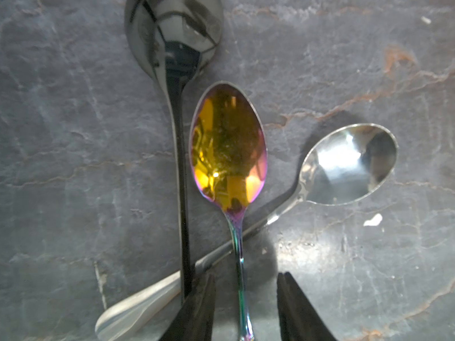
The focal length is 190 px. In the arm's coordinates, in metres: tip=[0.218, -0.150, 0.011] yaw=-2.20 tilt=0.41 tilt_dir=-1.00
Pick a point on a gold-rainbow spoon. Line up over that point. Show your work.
Gold-rainbow spoon: at (228, 148)
Spot straight below the gripper: (243, 274)
Error right in the image ~ -0.008 m
Error up in the image ~ 0.061 m
Image right, in the arm's axes = (cos(yaw), sin(yaw)) = (cos(-2.20), sin(-2.20)) = (-0.589, -0.808)
Image up, in the arm's axes = (-sin(yaw), cos(yaw)) = (0.808, -0.589)
Move = error right * image right + error up * image up = -0.008 * (-0.589, -0.808) + 0.061 * (0.808, -0.589) = (0.054, -0.029) m
Goal = tip + move = (0.218, -0.150) + (0.054, -0.029) = (0.272, -0.179) m
Length of the move = sqrt(0.054**2 + (-0.029)**2) = 0.061 m
Already lined up (within 0.02 m)? 0.061 >= 0.02, so no
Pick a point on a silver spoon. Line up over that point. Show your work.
Silver spoon: at (349, 165)
Spot straight below the gripper: (243, 274)
Error right in the image ~ 0.056 m
Error up in the image ~ 0.053 m
Image right, in the arm's axes = (cos(yaw), sin(yaw)) = (cos(-2.20), sin(-2.20)) = (-0.589, -0.808)
Image up, in the arm's axes = (-sin(yaw), cos(yaw)) = (0.808, -0.589)
Move = error right * image right + error up * image up = 0.056 * (-0.589, -0.808) + 0.053 * (0.808, -0.589) = (0.010, -0.076) m
Goal = tip + move = (0.218, -0.150) + (0.010, -0.076) = (0.228, -0.226) m
Length of the move = sqrt(0.010**2 + (-0.076)**2) = 0.077 m
Already lined up (within 0.02 m)? 0.077 >= 0.02, so no
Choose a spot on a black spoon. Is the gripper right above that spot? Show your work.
Black spoon: at (175, 29)
Spot straight below the gripper: (243, 274)
Error right in the image ~ -0.029 m
Error up in the image ~ 0.104 m
Image right, in the arm's axes = (cos(yaw), sin(yaw)) = (cos(-2.20), sin(-2.20)) = (-0.589, -0.808)
Image up, in the arm's axes = (-sin(yaw), cos(yaw)) = (0.808, -0.589)
Move = error right * image right + error up * image up = -0.029 * (-0.589, -0.808) + 0.104 * (0.808, -0.589) = (0.101, -0.038) m
Goal = tip + move = (0.218, -0.150) + (0.101, -0.038) = (0.319, -0.188) m
Length of the move = sqrt(0.101**2 + (-0.038)**2) = 0.108 m
Lined up (within 0.02 m)? 0.108 >= 0.02, so no
